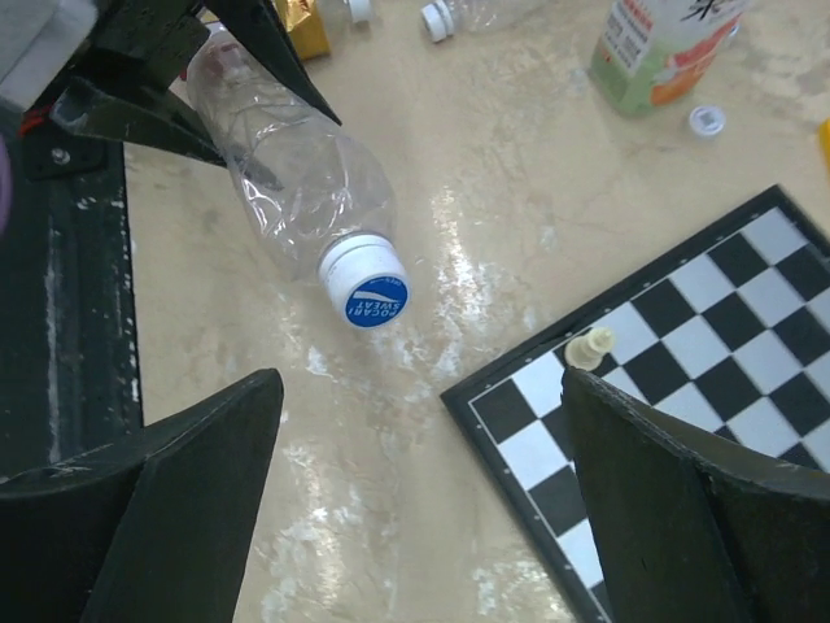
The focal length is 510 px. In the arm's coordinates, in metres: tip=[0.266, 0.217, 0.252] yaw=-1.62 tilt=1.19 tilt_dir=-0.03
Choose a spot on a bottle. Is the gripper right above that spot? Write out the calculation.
Bottle: at (315, 194)
Spot straight below the gripper: (438, 443)
Gap right in the picture ~ -0.044 m
Gap up in the picture ~ 0.081 m
Picture right, in the arm's axes = (cos(yaw), sin(yaw)) = (cos(-1.62), sin(-1.62)) = (-0.049, -0.999)
Picture up, in the arm's axes = (-sin(yaw), cos(yaw)) = (0.999, -0.049)
Move = gap right * picture right + gap up * picture up = -0.044 * (-0.049, -0.999) + 0.081 * (0.999, -0.049) = (0.083, 0.040) m
Goal = tip + move = (0.266, 0.217) + (0.083, 0.040) = (0.349, 0.257) m
Distance to move = sqrt(0.083**2 + 0.040**2) = 0.092 m
Lined up (within 0.02 m)? 0.092 >= 0.02, so no
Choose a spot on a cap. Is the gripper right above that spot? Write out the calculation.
Cap: at (361, 273)
Spot straight below the gripper: (438, 443)
Gap right in the picture ~ -0.022 m
Gap up in the picture ~ 0.041 m
Picture right, in the arm's axes = (cos(yaw), sin(yaw)) = (cos(-1.62), sin(-1.62)) = (-0.049, -0.999)
Picture up, in the arm's axes = (-sin(yaw), cos(yaw)) = (0.999, -0.049)
Move = gap right * picture right + gap up * picture up = -0.022 * (-0.049, -0.999) + 0.041 * (0.999, -0.049) = (0.042, 0.020) m
Goal = tip + move = (0.266, 0.217) + (0.042, 0.020) = (0.308, 0.237) m
Distance to move = sqrt(0.042**2 + 0.020**2) = 0.047 m
Lined up (within 0.02 m)? 0.047 >= 0.02, so no
